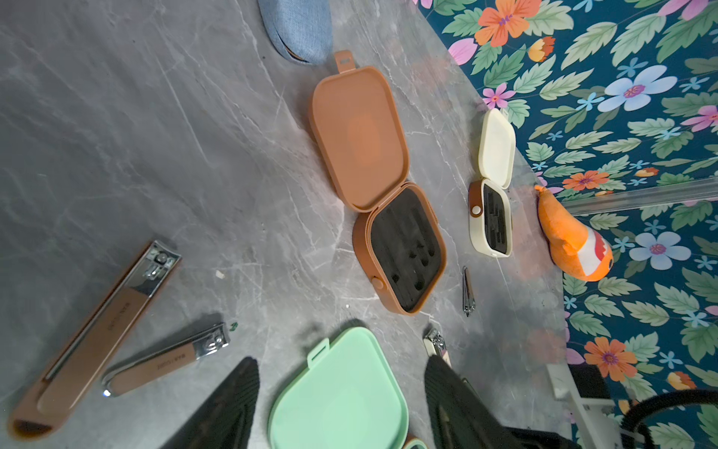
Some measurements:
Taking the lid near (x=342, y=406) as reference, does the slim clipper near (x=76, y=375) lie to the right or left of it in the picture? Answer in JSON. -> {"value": "left"}
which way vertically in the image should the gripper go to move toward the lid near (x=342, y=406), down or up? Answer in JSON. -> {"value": "down"}
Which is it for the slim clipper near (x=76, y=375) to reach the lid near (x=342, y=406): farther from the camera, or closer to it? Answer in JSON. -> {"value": "farther"}
